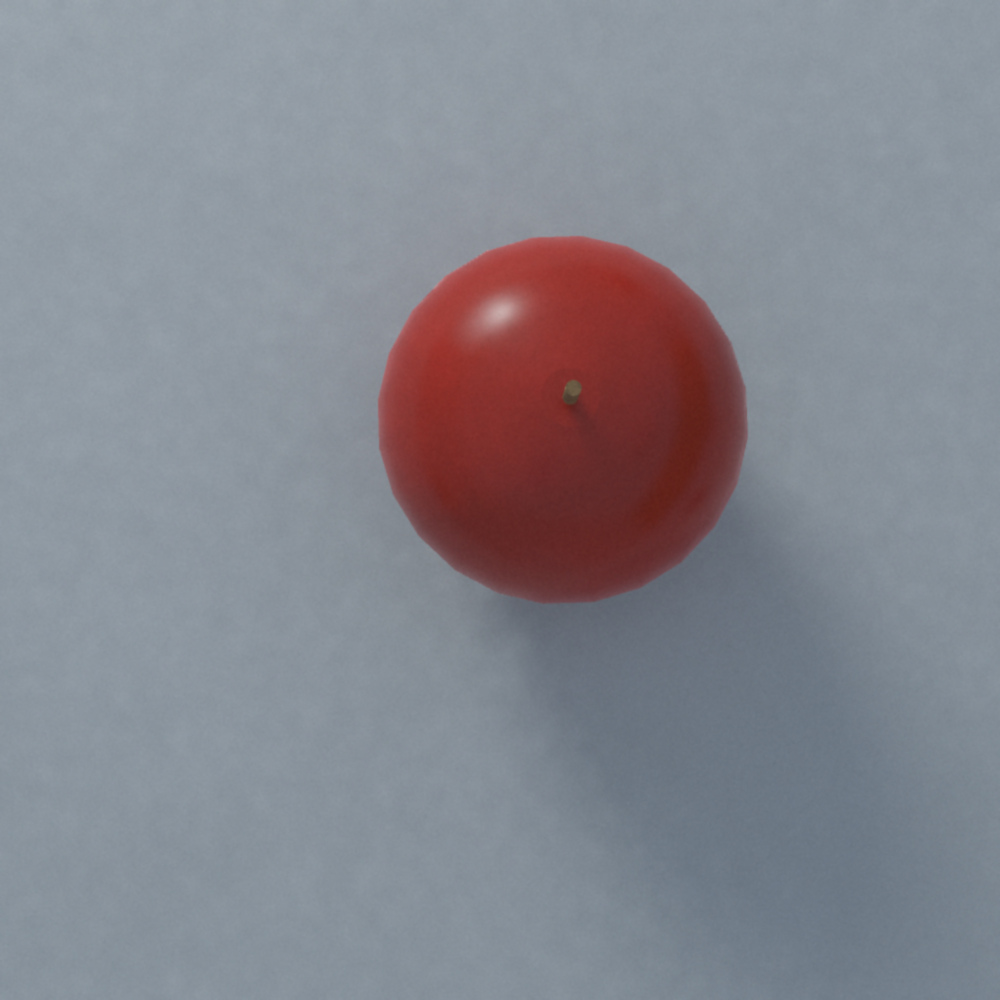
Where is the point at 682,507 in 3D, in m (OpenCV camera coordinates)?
(0.031, 0.001, 0.252)

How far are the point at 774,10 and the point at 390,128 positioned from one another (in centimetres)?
8.4

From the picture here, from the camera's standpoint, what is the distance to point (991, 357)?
12.07 inches

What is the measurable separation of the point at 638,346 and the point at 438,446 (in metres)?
0.037

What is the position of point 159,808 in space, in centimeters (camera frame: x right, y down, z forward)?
(-6.9, 6.2, 30.0)

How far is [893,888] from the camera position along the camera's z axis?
0.299 metres

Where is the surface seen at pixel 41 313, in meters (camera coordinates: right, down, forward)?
(-0.095, -0.038, 0.307)

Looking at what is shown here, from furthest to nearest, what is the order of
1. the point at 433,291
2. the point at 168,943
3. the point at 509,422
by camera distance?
the point at 168,943 > the point at 433,291 > the point at 509,422

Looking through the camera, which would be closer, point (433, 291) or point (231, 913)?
point (433, 291)

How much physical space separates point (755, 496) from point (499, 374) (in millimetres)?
82

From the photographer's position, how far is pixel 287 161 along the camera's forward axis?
309 millimetres

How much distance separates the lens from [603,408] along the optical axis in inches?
9.57

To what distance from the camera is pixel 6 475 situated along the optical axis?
304 millimetres

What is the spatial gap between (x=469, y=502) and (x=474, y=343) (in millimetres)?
27

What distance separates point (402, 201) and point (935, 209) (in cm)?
11.1

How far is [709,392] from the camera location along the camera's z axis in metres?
0.252

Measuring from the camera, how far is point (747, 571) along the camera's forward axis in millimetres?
303

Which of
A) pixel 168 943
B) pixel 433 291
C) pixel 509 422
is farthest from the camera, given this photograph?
pixel 168 943

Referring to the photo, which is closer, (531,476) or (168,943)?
(531,476)

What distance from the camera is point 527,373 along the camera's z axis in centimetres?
24.4

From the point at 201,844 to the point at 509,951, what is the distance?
0.065 m

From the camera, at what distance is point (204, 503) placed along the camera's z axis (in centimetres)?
30.4

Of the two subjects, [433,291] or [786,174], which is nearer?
[433,291]
